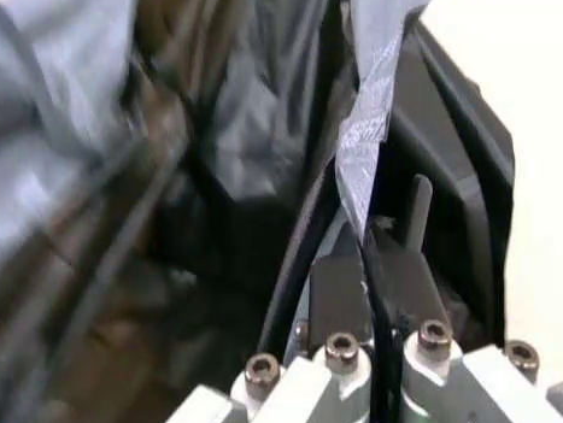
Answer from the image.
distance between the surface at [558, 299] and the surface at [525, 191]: 3.0 inches.
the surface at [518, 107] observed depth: 10.6 inches.
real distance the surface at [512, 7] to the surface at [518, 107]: 2.0 inches.
